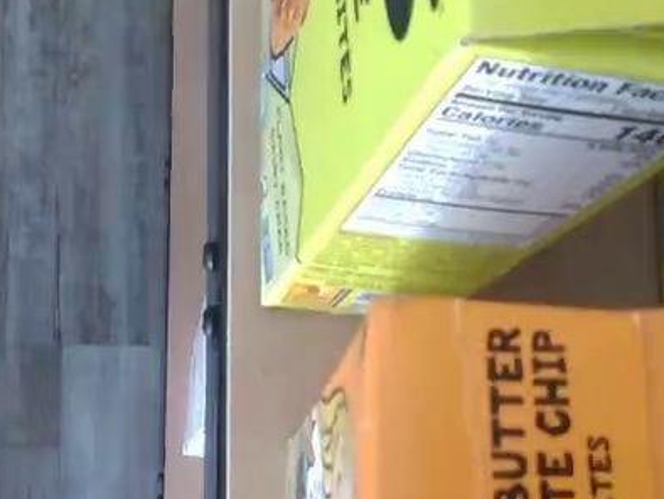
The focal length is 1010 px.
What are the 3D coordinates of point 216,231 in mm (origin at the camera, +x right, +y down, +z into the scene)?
(-35, -5, 305)

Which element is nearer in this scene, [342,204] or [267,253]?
[342,204]

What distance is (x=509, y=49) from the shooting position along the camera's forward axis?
140mm

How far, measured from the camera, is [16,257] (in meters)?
1.002

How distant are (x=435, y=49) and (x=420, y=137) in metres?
0.021

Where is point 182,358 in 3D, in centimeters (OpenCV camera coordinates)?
(-13.8, 10.0, 92.7)

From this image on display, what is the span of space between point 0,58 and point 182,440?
17.98 inches

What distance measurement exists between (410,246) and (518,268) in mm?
82

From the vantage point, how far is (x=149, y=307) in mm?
1012

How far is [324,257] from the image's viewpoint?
0.229 meters

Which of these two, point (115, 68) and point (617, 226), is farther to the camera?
point (115, 68)

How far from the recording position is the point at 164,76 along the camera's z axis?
1094 millimetres

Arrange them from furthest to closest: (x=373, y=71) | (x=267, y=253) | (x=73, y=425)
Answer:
(x=73, y=425), (x=267, y=253), (x=373, y=71)

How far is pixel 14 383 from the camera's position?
3.159 ft

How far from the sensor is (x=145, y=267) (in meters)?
1.025

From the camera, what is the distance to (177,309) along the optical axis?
0.945 m

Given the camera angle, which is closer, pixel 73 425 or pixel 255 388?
pixel 255 388

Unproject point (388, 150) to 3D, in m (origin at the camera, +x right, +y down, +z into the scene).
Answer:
(0.010, -0.017, 0.174)

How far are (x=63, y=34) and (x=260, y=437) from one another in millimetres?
904

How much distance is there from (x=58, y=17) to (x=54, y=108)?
0.104 m

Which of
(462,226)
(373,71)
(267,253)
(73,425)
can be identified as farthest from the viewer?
(73,425)

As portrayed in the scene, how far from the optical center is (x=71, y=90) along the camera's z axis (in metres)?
1.069

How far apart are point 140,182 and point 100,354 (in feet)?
0.611
